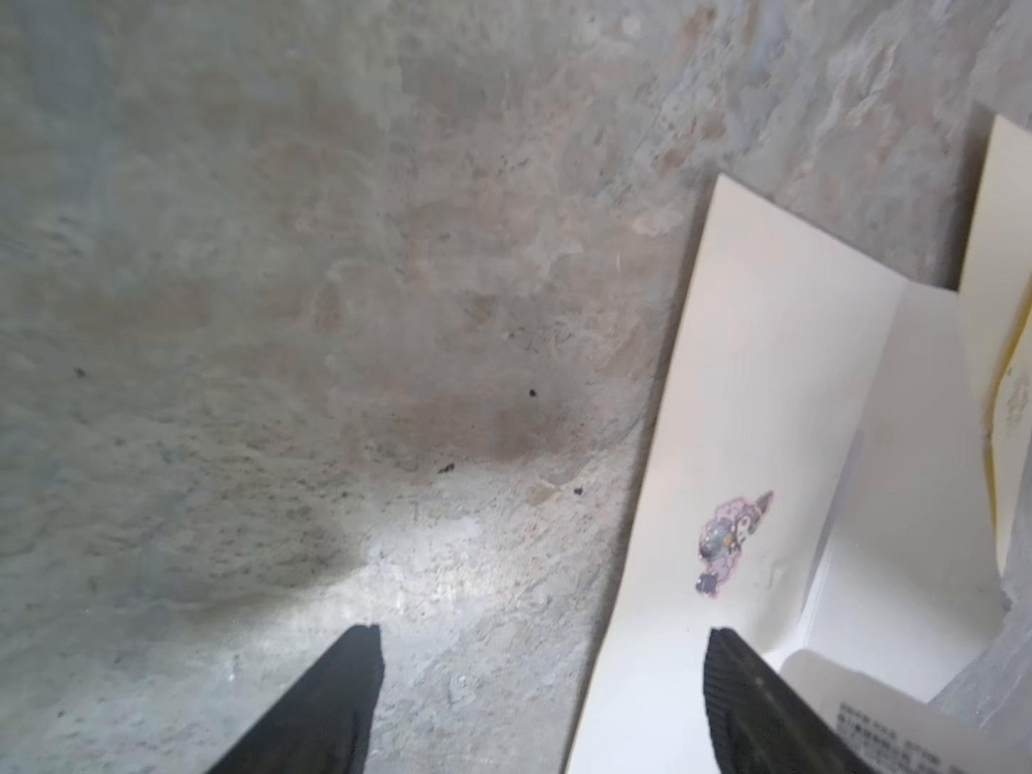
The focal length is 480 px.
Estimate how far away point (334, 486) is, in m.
0.107
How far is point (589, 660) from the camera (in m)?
0.149
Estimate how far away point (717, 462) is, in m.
0.158
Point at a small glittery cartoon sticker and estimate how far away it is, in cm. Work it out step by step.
Position in the image: (731, 527)
Endpoints: (696, 588), (746, 499)
Apparent size = sqrt((746 - 696)^2 + (588 - 499)^2) = 102 px
True size ≈ 3.4 cm
Depth = focal length * true size / apparent size = 480 * 3.4 / 102 = 16.0 cm
